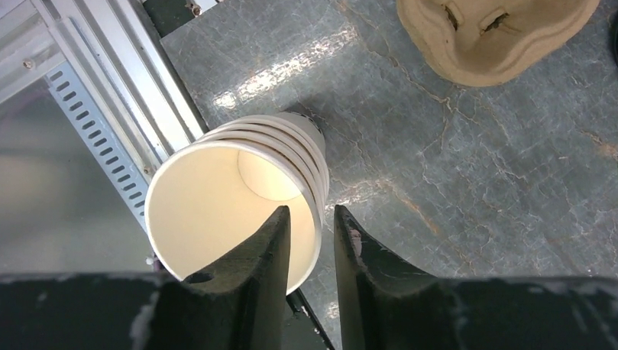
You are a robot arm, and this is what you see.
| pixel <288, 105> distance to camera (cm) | 32 |
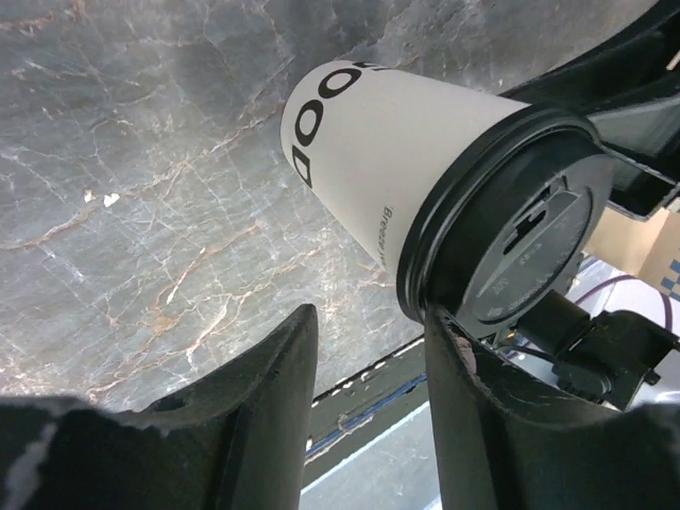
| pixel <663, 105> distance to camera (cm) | 18 |
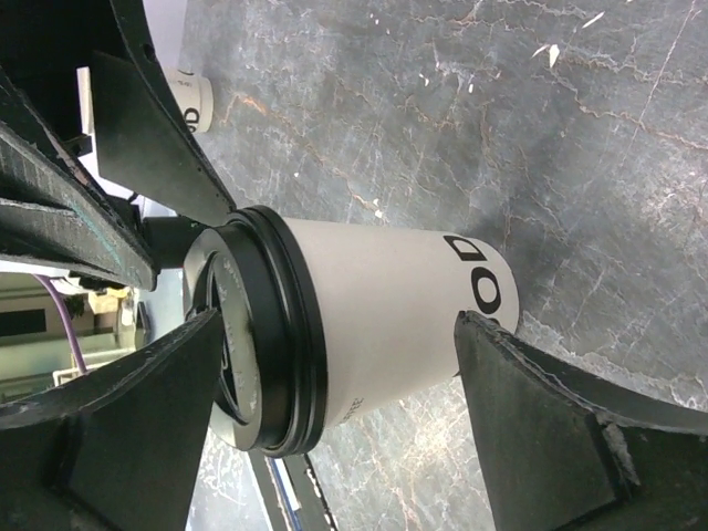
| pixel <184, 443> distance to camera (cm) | 11 |
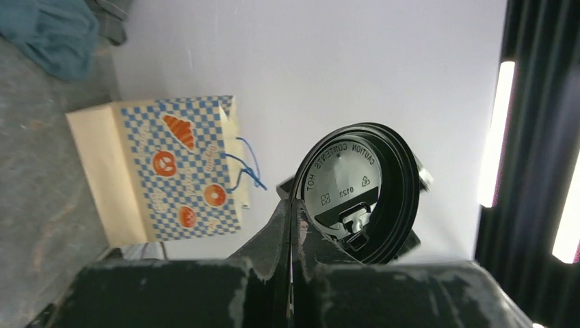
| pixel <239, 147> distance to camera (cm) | 64 |
